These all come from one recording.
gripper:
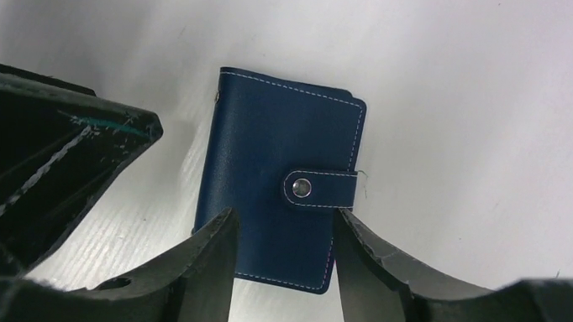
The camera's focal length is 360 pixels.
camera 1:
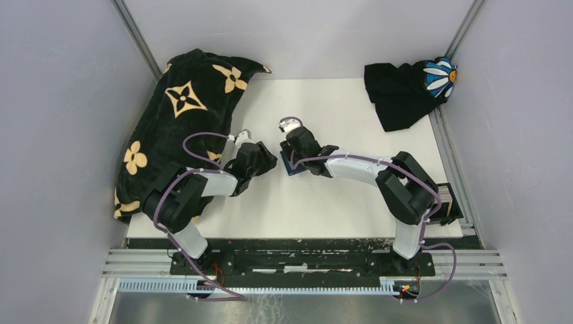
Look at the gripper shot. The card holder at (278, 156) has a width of 3 inches.
